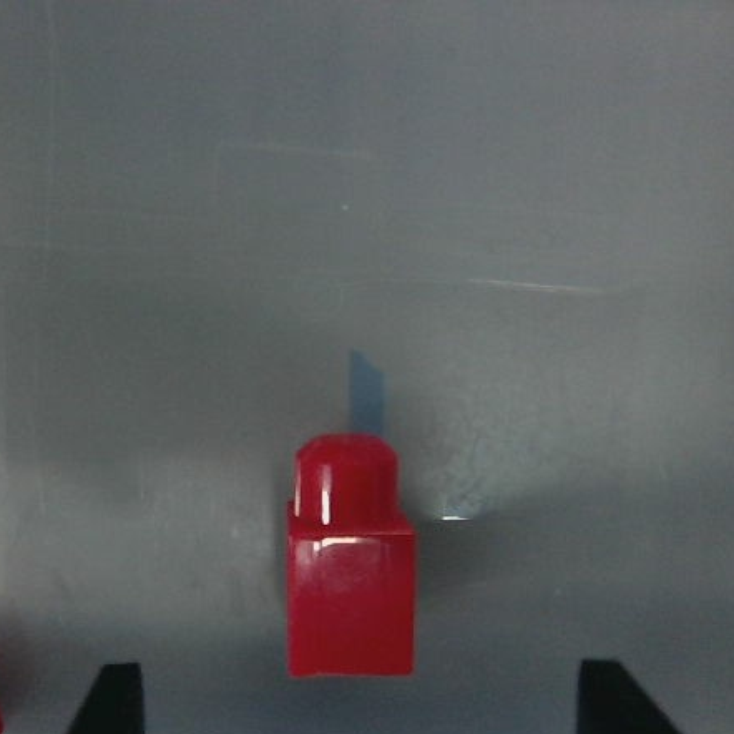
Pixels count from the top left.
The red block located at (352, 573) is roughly 3.1 centimeters across.
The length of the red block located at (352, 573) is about 6.0 centimeters.
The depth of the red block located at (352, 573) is 18.6 centimeters.
